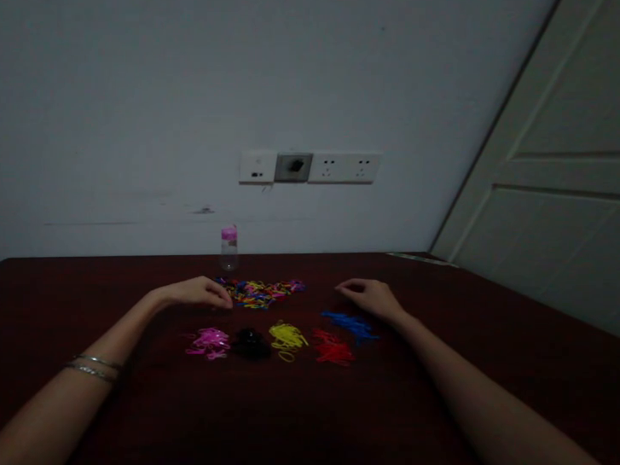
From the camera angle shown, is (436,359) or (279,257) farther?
(279,257)

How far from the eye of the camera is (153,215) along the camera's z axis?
0.613 m

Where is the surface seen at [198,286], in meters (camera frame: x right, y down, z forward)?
(-0.163, 0.107, 0.364)

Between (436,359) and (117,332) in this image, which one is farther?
(436,359)

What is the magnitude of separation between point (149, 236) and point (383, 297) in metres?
0.569

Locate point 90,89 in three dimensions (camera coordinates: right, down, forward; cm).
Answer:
(-45.3, -40.7, 48.7)

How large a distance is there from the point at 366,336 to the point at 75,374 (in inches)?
15.44

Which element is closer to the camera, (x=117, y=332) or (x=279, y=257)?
(x=117, y=332)

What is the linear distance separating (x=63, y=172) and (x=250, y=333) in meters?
0.639

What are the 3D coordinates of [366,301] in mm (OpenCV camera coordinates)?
(86, 149, 471)

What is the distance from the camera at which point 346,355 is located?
0.380 meters

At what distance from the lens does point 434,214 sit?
0.887 meters

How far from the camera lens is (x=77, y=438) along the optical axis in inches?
6.27

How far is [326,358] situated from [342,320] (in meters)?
0.104

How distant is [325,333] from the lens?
420 millimetres

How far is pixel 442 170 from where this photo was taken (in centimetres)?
82.5

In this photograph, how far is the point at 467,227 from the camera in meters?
0.850

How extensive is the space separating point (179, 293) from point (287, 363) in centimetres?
19.7

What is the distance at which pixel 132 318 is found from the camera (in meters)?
0.261

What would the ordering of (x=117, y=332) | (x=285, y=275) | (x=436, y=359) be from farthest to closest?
(x=285, y=275), (x=436, y=359), (x=117, y=332)

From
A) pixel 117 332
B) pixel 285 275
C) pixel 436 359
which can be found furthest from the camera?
pixel 285 275

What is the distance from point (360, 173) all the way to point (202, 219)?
0.419 meters

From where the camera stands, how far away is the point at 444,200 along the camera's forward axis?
86.9cm
